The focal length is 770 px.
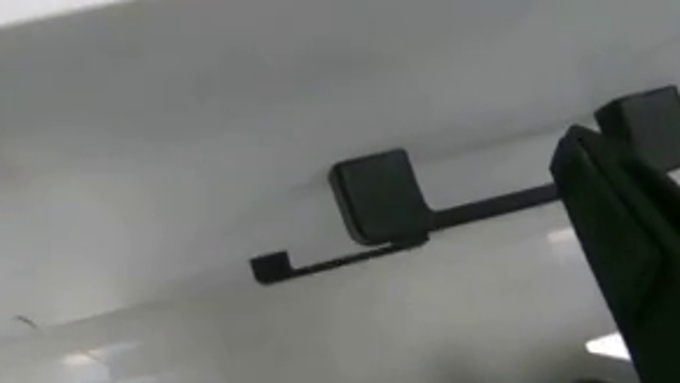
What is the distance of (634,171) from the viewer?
122 mm

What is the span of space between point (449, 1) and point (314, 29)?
0.02 metres

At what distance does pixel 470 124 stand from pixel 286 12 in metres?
0.09

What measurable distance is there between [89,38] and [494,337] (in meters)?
0.65

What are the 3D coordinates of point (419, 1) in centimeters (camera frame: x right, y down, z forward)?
(1.2, -3.1, 12.9)

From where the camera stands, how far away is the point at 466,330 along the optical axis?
708 mm

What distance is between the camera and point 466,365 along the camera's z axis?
0.70m

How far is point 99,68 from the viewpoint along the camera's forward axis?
11.7 cm

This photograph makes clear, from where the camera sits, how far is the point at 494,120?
20.1cm

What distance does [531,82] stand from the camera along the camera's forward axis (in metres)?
0.18

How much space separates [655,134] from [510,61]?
2.71 inches

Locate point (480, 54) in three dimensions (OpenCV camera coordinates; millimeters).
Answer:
(27, -27, 158)

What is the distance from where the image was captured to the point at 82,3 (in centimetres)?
10.1

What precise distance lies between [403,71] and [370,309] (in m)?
0.56

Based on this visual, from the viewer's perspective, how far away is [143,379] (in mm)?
641

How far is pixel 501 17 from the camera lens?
14.4 centimetres

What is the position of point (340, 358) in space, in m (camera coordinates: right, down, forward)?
(-0.003, 0.146, 0.675)
